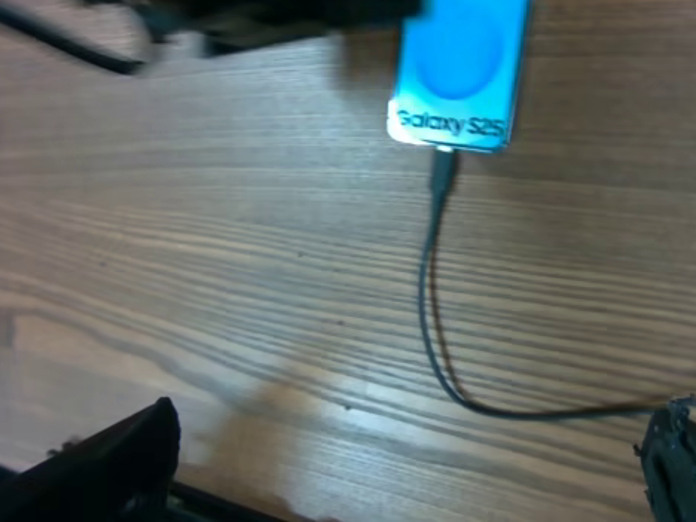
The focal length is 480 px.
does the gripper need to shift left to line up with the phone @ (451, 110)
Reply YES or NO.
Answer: NO
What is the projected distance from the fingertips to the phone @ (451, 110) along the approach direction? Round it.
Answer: 8 in
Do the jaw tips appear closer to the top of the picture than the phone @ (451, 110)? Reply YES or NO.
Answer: NO
